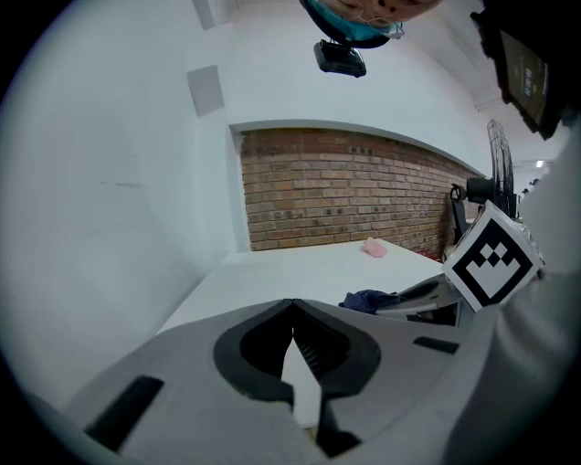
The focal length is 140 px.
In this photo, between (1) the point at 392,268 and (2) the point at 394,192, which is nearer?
(1) the point at 392,268

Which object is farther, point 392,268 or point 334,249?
point 334,249

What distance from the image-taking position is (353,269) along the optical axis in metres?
0.40

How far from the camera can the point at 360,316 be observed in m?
0.07

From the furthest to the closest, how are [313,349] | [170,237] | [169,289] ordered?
[170,237] > [169,289] > [313,349]

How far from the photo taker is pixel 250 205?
80.6 cm

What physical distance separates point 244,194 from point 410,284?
86.5cm

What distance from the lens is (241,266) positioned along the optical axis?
0.49 meters

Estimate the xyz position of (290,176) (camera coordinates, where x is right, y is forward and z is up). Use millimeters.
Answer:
(2, 801, 339)

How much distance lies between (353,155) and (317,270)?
32.24 inches

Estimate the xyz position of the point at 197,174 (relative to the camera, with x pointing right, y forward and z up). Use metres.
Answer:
(-0.428, 0.540, 0.266)

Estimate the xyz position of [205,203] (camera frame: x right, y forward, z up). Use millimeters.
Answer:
(-392, 575, 136)

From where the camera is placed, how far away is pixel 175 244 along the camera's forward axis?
38.8cm

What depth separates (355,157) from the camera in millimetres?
813

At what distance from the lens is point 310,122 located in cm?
64.4

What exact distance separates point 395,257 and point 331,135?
809 millimetres

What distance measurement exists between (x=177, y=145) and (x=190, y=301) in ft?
1.80

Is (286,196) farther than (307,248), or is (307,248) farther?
(286,196)

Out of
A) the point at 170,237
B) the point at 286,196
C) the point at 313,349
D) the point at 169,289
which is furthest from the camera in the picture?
the point at 286,196

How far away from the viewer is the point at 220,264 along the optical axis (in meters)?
0.52

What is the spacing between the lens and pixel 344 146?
2.603ft

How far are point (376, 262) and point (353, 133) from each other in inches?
34.33

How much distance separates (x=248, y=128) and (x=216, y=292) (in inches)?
31.93
